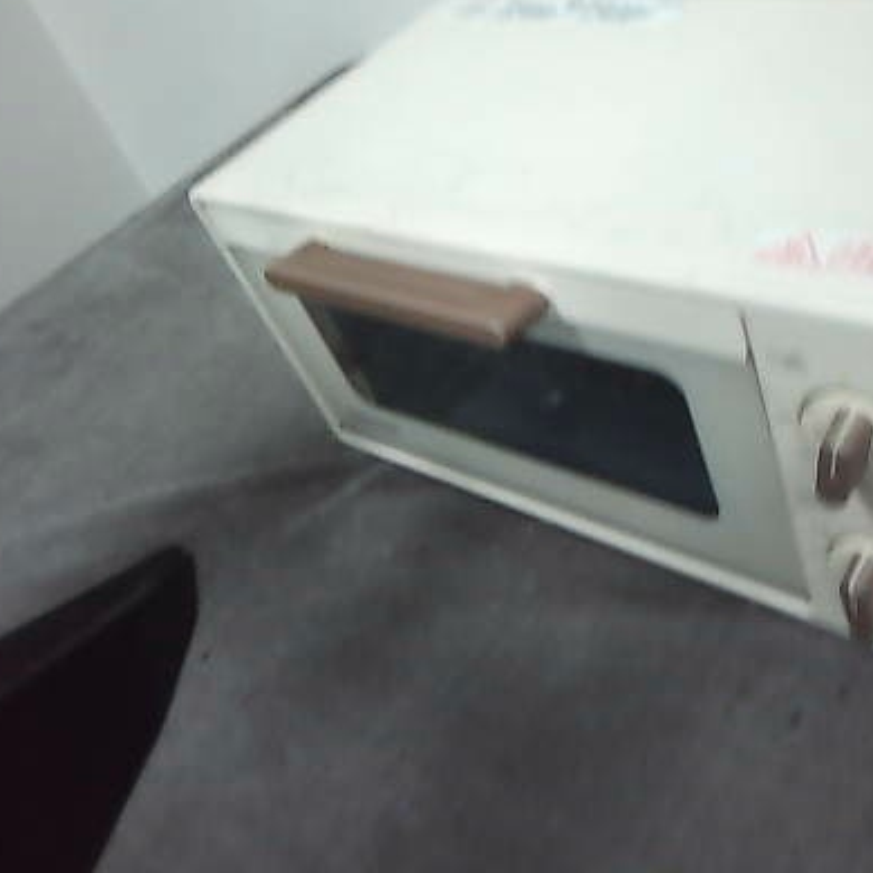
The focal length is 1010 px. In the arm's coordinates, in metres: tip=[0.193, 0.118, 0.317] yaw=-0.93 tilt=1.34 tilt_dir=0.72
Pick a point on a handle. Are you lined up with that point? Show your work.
Handle: at (457, 307)
Spot straight below the gripper: below the picture
Offset right in the picture ≈ -0.069 m
Offset up in the picture ≈ 0.226 m
Picture right, in the arm's axes = (cos(yaw), sin(yaw)) = (cos(-0.93), sin(-0.93)) = (0.598, -0.802)
Picture up, in the arm's axes = (-sin(yaw), cos(yaw)) = (0.802, 0.598)
Move = offset right · picture right + offset up · picture up = -0.069 · (0.598, -0.802) + 0.226 · (0.802, 0.598) = (0.140, 0.190) m
Goal = tip + move = (0.193, 0.118) + (0.140, 0.190) = (0.333, 0.308) m
Length of the move = √(0.140² + 0.190²) = 0.236 m
Lined up (within 0.02 m)? 0.236 ≥ 0.02, so no
